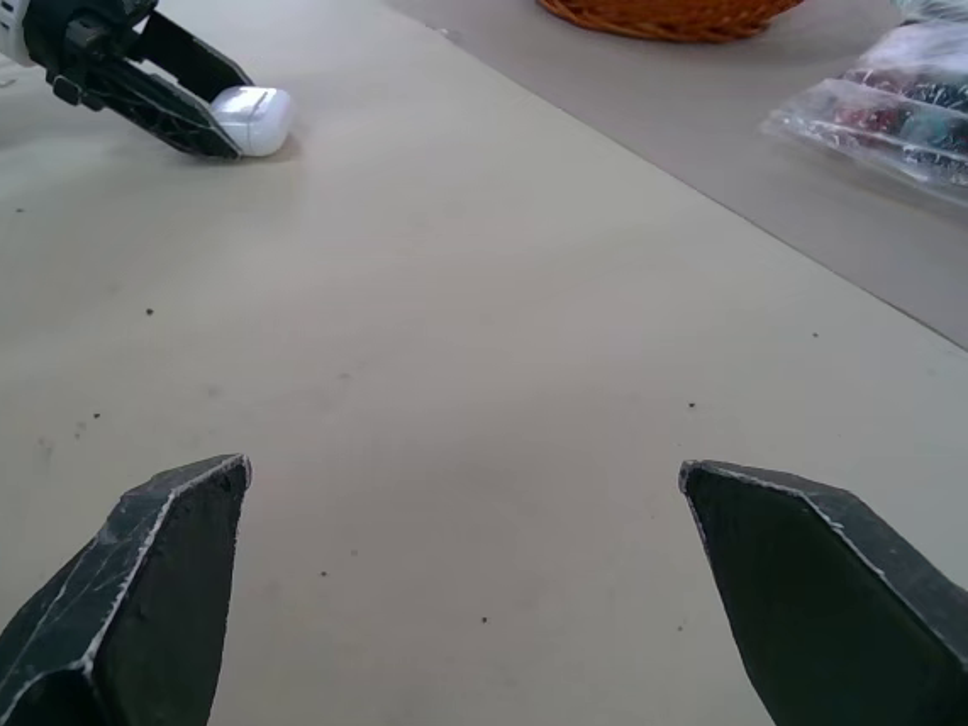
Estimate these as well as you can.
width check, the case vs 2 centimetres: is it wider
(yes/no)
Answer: Yes.
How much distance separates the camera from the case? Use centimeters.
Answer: 33.5 centimetres.
